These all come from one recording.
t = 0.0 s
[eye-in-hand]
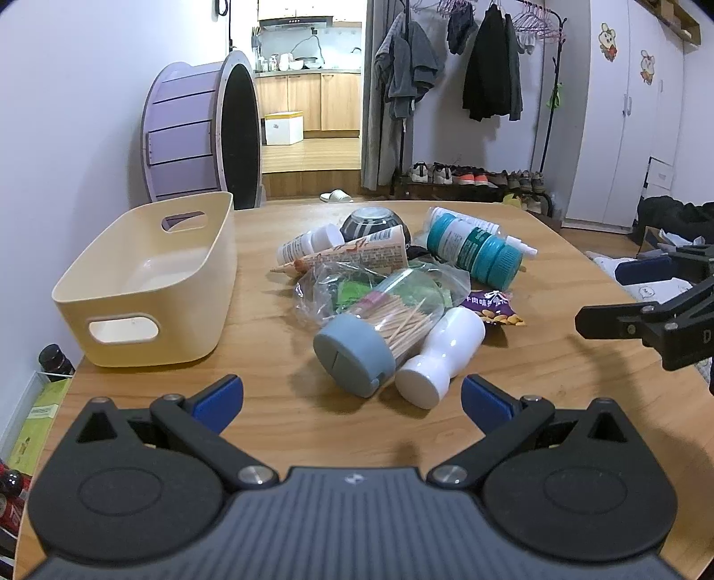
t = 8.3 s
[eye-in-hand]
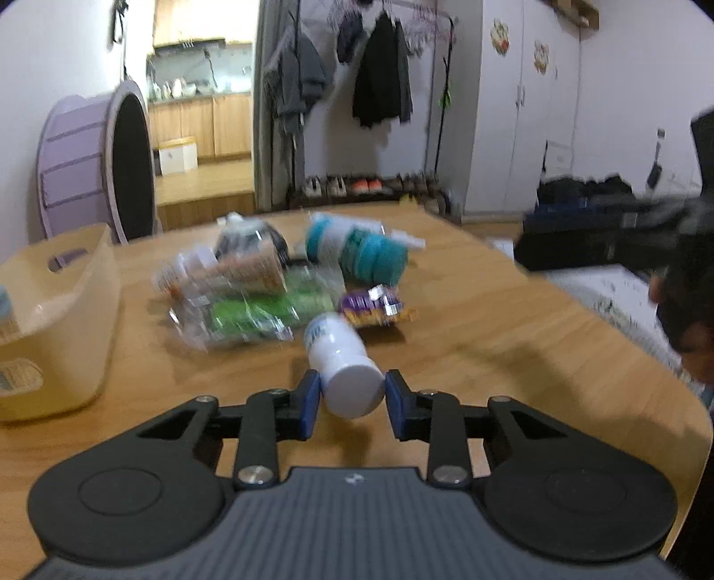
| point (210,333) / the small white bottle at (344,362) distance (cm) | 11.9 |
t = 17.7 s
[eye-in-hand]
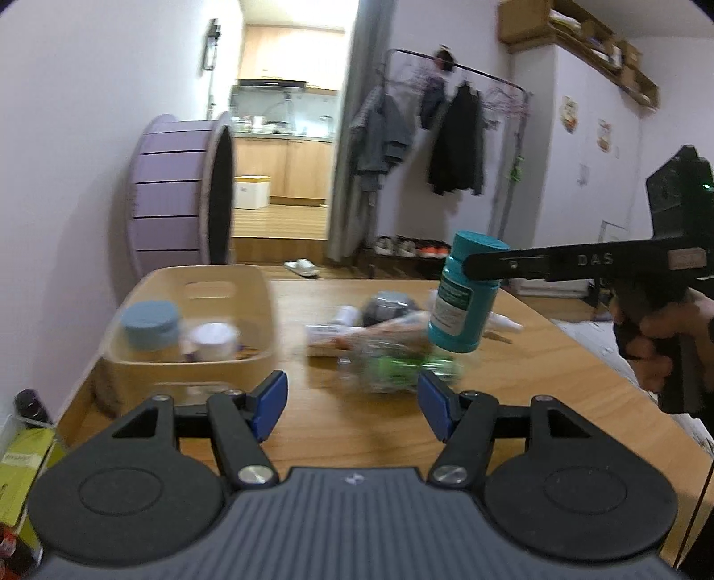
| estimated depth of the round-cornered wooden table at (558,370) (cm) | 35.5 |
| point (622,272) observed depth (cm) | 15.6 |
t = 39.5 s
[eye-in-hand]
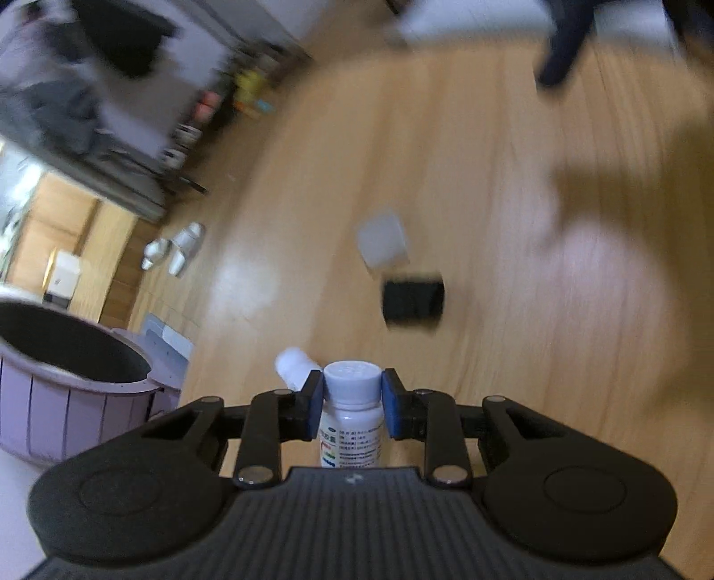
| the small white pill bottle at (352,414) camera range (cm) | 14.9 |
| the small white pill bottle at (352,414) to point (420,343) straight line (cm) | 6.5 |
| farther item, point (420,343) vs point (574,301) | point (420,343) |
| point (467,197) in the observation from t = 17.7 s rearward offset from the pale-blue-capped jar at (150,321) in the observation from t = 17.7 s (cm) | 199.9 |
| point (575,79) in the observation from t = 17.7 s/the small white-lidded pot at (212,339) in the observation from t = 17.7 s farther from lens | point (575,79) in the observation from t = 17.7 s |
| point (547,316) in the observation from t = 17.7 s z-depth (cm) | 187.7 |
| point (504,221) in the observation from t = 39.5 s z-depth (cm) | 18.5 |
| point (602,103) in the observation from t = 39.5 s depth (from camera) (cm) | 16.2 |
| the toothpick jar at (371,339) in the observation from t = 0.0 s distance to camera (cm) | 18.1 |
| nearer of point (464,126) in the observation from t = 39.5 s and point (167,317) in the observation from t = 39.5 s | point (464,126) in the observation from t = 39.5 s |
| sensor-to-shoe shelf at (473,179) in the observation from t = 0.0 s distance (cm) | 180.4 |
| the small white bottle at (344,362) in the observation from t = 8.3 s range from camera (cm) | 14.3 |
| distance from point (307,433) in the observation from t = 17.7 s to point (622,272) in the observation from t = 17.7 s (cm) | 25.1 |
